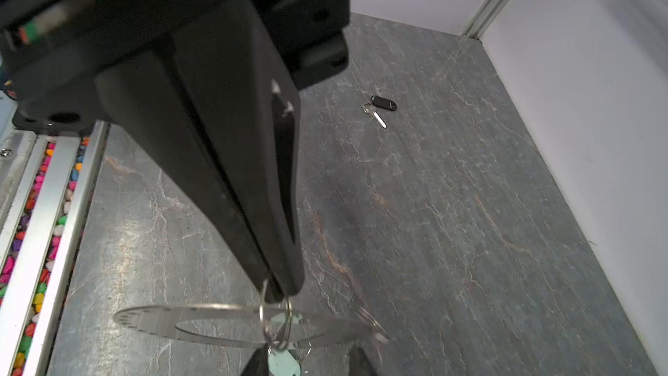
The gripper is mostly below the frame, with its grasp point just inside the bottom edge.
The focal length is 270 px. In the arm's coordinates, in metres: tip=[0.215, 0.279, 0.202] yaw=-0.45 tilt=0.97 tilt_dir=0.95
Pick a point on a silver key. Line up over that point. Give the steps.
Silver key: pixel (369, 110)
Going straight down, the gripper lands at: (256, 361)
Gap right in the image ≈ 0.157 m
Gap up in the image ≈ 0.341 m
Image right, in the arm's axes = (cos(yaw), sin(yaw)) = (cos(-0.45), sin(-0.45)) = (0.900, -0.435)
Image up, in the arm's axes = (-sin(yaw), cos(yaw)) = (0.435, 0.900)
Move = gap right × image right + gap up × image up = 0.157 × (0.900, -0.435) + 0.341 × (0.435, 0.900) = (0.290, 0.239) m
Goal = tip + move = (0.215, 0.279) + (0.290, 0.239) = (0.505, 0.518) m
Distance to move = √(0.290² + 0.239²) = 0.376 m
Lined up before the move (within 0.02 m)? 0.376 ≥ 0.02, so no
